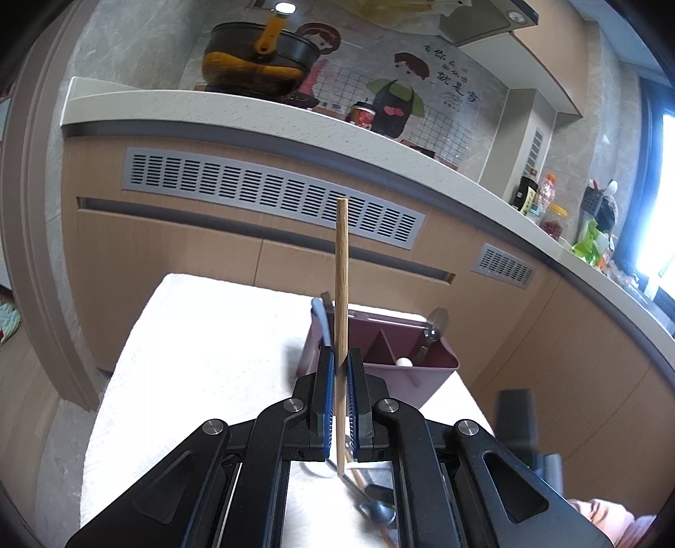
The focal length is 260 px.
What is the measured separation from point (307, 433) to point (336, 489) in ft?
0.713

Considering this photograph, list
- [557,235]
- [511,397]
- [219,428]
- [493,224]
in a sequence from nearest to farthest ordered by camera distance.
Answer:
[219,428], [511,397], [493,224], [557,235]

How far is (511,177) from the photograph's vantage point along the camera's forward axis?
0.863m

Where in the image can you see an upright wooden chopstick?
(341, 269)

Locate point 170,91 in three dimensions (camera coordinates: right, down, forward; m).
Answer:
(-0.263, -0.304, 0.255)

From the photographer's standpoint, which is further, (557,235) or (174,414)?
(557,235)

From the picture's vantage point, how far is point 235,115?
1.015ft

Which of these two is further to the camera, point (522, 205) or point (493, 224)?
point (522, 205)

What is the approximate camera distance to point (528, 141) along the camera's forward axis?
0.782 metres

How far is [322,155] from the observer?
1.294 feet

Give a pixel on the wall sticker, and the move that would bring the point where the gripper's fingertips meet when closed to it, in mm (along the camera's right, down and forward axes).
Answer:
(449, 80), offset (478, -916, 648)

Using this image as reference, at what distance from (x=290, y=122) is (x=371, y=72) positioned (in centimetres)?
72.4

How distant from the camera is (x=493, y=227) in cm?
53.4

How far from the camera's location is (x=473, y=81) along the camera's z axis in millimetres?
781

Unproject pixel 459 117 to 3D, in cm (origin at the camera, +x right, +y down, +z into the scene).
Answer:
(53.4, -73.9, 87.8)

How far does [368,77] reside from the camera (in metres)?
0.751

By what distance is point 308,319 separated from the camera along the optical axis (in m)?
0.456

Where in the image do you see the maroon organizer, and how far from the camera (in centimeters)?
(426, 371), 27.4 centimeters

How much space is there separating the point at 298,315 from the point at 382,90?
0.904m

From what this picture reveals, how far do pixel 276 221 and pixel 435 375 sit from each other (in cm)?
35.1
